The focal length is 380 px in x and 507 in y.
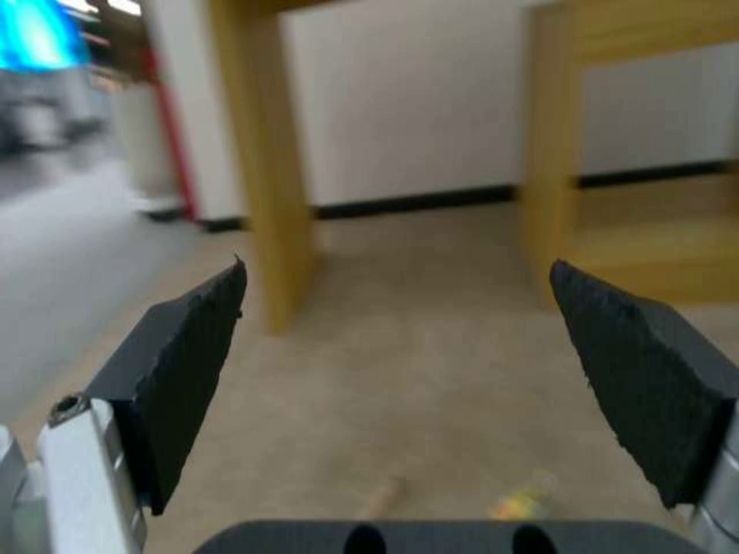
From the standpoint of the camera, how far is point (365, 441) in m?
0.654

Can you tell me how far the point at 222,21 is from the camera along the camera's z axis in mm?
739

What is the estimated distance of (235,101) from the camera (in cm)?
77.6

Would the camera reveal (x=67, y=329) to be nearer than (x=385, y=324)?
No

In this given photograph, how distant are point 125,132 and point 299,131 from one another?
3.504 feet

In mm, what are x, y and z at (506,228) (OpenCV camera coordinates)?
(436, -117, 1198)

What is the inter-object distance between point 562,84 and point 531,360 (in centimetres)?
40.2

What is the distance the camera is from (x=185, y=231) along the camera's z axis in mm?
1695

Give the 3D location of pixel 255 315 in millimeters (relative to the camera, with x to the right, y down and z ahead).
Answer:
(-320, 79, 1039)

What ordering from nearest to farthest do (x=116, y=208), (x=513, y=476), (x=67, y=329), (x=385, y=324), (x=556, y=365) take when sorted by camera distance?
(x=513, y=476)
(x=556, y=365)
(x=385, y=324)
(x=67, y=329)
(x=116, y=208)

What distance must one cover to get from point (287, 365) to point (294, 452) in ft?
0.698

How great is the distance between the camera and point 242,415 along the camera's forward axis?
752 mm

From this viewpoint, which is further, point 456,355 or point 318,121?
point 318,121

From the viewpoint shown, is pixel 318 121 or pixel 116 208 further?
pixel 116 208

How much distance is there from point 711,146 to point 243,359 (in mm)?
1540

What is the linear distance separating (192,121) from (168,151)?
0.392 m

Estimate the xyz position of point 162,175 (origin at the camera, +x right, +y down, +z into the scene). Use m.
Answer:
(-0.993, -0.368, 1.780)

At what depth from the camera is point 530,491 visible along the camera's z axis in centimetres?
51.9

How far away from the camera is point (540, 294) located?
0.899m

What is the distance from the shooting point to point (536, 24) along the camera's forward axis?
0.846 metres

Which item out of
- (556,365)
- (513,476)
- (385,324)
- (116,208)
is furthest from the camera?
(116,208)

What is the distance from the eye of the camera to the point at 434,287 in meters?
1.001

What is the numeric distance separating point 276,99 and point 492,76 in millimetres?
734
